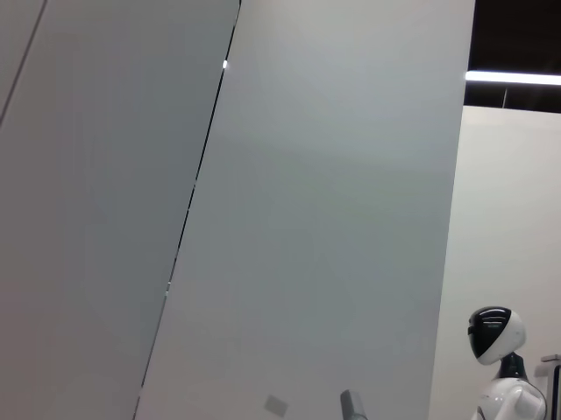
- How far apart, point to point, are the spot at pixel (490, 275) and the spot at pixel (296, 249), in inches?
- That's roughly 75.0 in.
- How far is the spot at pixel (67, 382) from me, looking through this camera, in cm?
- That's 60.3 cm.
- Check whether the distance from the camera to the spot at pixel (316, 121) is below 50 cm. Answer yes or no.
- no
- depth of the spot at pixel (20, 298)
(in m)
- Approximately 0.512 m.
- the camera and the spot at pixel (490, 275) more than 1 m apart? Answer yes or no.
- yes
